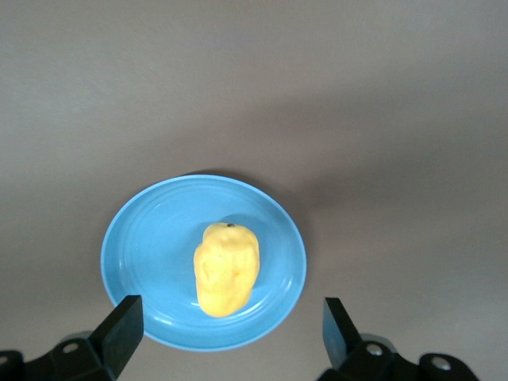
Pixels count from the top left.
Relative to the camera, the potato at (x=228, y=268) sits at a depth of 26 cm.
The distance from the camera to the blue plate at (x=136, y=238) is 30 cm.
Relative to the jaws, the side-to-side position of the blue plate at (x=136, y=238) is 11 cm to the left.
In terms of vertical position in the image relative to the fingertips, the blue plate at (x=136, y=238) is further up.
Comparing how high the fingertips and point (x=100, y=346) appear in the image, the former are higher.
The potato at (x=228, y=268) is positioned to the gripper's left.
